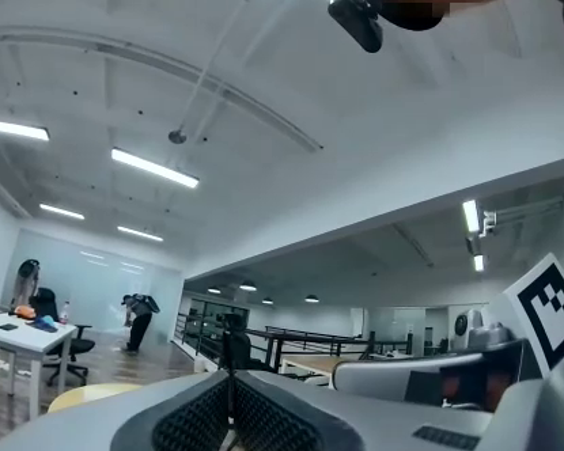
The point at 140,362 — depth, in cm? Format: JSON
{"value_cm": 259}
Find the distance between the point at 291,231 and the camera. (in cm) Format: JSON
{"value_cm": 283}
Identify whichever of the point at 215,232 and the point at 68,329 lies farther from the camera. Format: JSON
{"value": "point at 215,232"}
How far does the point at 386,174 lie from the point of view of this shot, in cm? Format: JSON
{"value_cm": 205}
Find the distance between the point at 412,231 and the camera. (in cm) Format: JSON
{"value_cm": 471}
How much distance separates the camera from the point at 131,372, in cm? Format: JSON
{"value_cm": 199}
